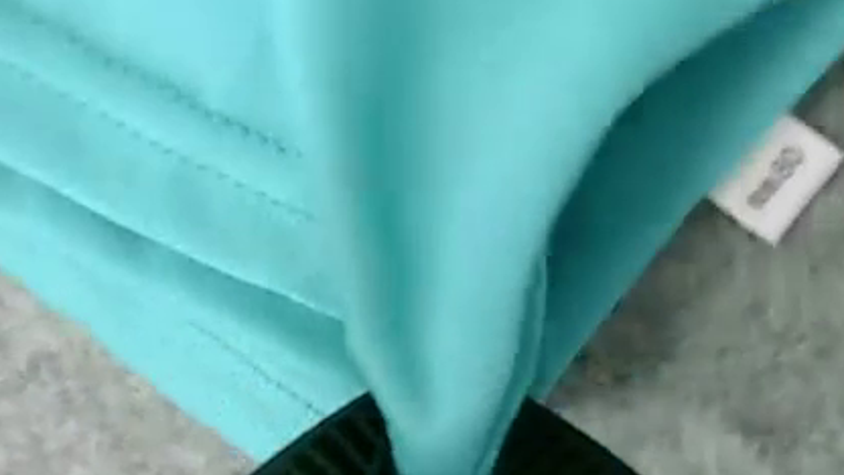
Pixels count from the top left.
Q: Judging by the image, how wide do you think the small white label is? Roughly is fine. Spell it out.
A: One centimetre
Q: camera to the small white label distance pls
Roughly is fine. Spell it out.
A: Thirteen centimetres
